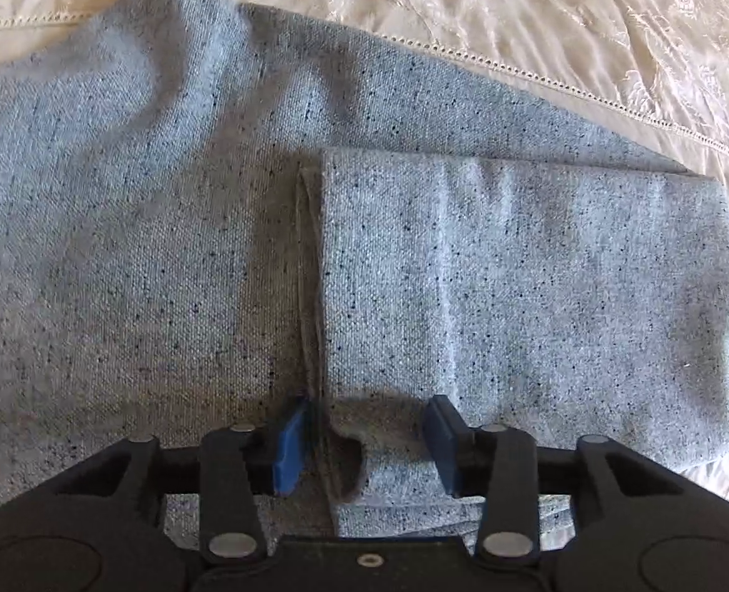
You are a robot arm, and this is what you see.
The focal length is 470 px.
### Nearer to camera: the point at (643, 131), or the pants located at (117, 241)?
the pants located at (117, 241)

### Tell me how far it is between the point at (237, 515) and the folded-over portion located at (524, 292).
5.5 inches

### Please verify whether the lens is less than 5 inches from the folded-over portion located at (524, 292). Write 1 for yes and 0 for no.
0

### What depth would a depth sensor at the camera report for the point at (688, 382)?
7.5 inches

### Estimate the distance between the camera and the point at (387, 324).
6.0 inches

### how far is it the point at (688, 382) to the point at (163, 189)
9.8 inches

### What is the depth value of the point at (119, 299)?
5.4 inches

